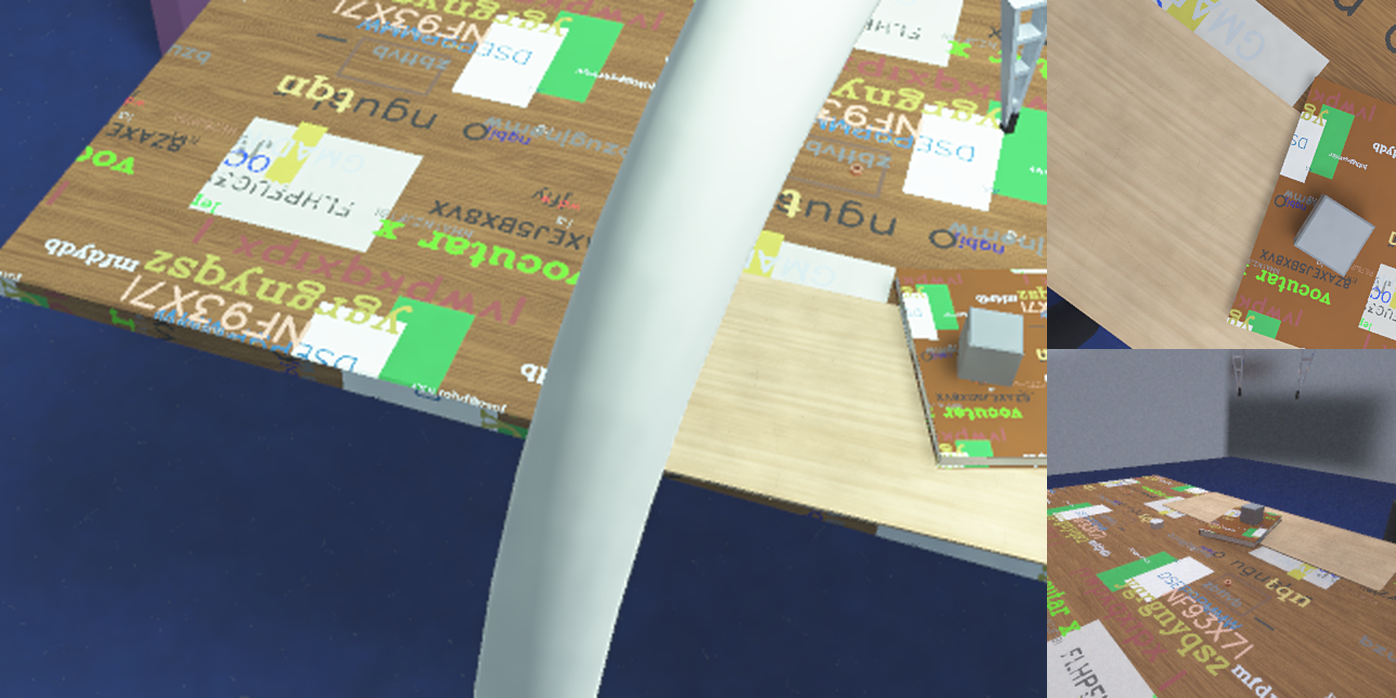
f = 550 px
The surface at (x=1192, y=232) or the cube near (x=1333, y=234): which one is nearer the camera?
the cube near (x=1333, y=234)
need distance the surface at (x=1373, y=94) to the book near (x=1383, y=187)
approximately 2.7 inches
How far from the camera would you say the book near (x=1383, y=187) is?
approximately 14.6 inches
Say the depth of the surface at (x=1133, y=223).
approximately 16.0 inches
Along the viewing direction, how far away is the surface at (x=1212, y=316)?
approximately 15.7 inches
What's the distance to the surface at (x=1072, y=131) from the camera position?
approximately 16.2 inches
Camera-to-surface at (x=1270, y=26) range?
approximately 15.7 inches
